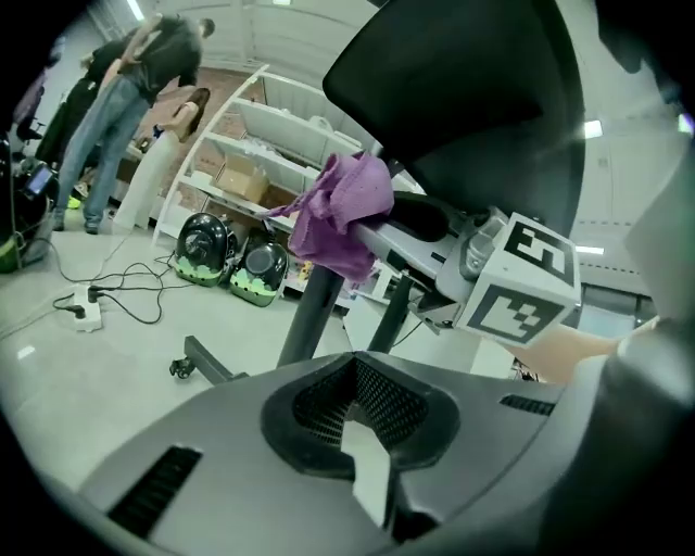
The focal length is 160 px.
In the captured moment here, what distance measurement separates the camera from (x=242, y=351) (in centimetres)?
51.1

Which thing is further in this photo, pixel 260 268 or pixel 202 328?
pixel 260 268

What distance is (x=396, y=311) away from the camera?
1.130 feet

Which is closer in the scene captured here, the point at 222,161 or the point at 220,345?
the point at 220,345

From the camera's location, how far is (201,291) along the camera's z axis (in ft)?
2.383

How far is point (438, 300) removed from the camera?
0.134 meters

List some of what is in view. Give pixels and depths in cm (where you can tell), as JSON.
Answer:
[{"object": "post", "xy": [310, 310], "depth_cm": 22.1}, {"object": "TV", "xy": [467, 99]}]

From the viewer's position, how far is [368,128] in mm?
186

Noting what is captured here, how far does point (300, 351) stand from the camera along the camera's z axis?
0.223 meters

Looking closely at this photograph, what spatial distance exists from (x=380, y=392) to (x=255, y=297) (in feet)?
3.284

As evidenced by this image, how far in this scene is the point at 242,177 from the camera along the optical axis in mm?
904

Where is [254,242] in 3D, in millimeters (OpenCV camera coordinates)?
(-892, -305, 1407)

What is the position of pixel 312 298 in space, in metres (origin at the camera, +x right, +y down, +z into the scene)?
(-0.052, 0.031, 0.221)

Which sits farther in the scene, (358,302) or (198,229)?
(358,302)

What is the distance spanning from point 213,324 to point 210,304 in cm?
18.0

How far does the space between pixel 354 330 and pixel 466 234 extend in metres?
1.003

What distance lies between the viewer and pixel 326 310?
225mm

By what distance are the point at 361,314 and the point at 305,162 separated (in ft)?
5.714
